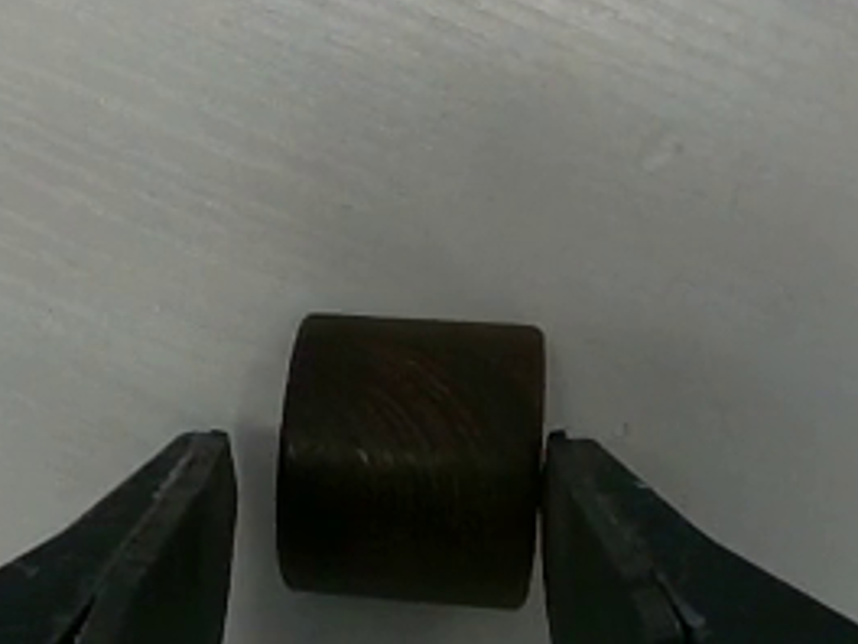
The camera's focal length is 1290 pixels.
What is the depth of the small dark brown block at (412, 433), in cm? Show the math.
True span ≈ 3.3 cm
Edge pixels: (400, 598), (422, 319)
Span in the image = sqrt((422 - 400)^2 + (598 - 319)^2) = 280 px
Distance from the camera = focal length * true span / span in the image = 1290 * 3.3 / 280 = 15.2 cm
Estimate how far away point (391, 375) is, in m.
0.146
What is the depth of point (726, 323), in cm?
15.5
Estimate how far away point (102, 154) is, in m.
0.158
